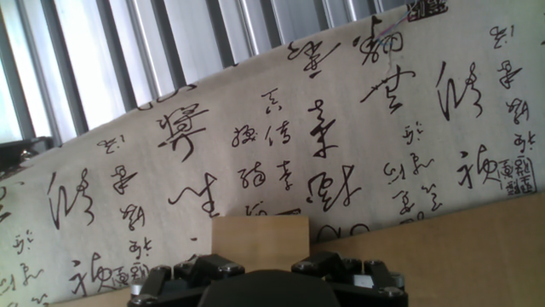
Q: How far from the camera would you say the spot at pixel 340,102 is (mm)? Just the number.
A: 297
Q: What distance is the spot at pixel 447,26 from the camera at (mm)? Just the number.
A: 292
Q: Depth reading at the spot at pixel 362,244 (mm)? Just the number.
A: 295
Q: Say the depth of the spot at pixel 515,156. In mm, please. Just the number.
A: 302
